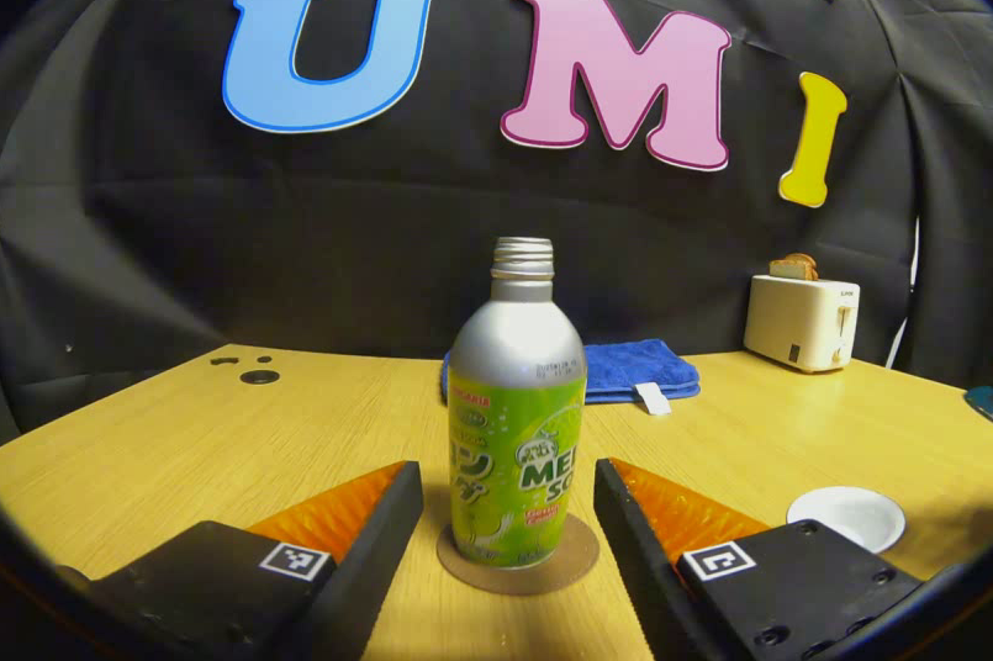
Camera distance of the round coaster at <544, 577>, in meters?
Estimated at 0.150m.
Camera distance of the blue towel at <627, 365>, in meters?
Estimated at 0.476m.
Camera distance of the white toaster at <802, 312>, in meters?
Estimated at 0.486m.
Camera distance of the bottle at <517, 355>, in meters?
Estimated at 0.138m.
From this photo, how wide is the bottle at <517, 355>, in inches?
Just about 2.1in.
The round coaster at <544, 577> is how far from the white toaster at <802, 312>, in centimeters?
It's about 56.4cm.
